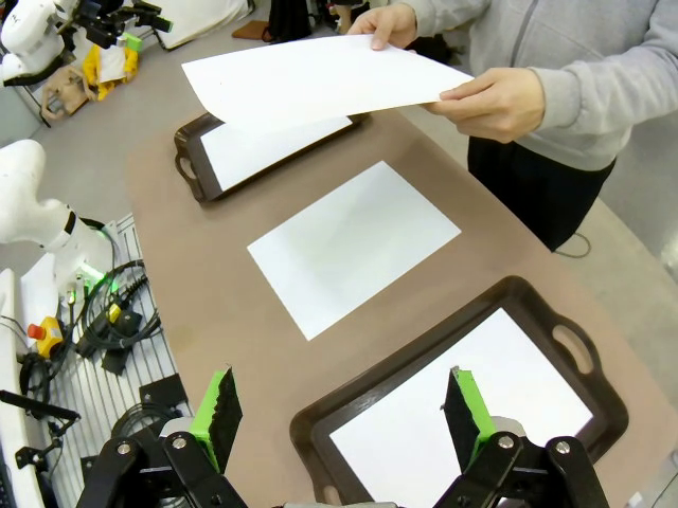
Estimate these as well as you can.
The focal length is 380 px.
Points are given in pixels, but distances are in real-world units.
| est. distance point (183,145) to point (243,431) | 63.6 centimetres |
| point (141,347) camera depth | 75.3 centimetres |
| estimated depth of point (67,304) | 80.7 centimetres |
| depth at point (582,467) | 7.3 centimetres |
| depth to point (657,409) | 39.8 centimetres |
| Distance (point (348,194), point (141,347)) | 55.4 centimetres |
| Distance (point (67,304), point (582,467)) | 106.6 centimetres |
